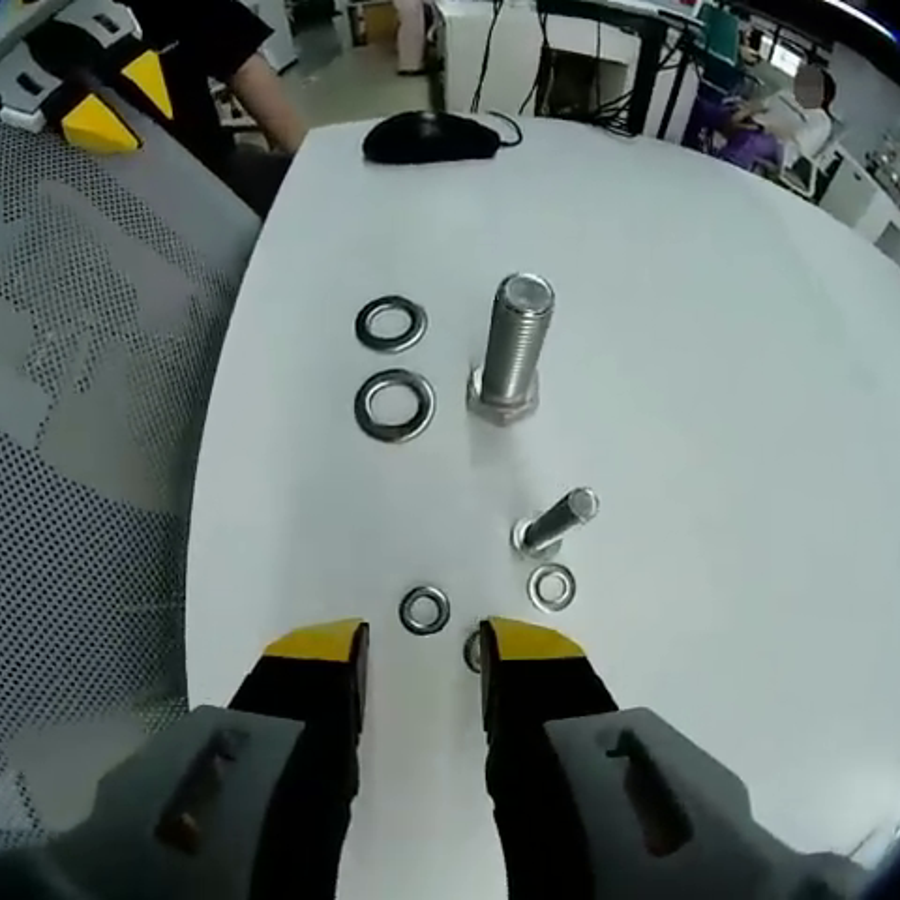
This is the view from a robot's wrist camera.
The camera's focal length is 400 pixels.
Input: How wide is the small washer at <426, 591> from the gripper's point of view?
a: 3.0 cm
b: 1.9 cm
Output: b
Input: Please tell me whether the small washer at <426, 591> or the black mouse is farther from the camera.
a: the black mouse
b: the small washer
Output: a
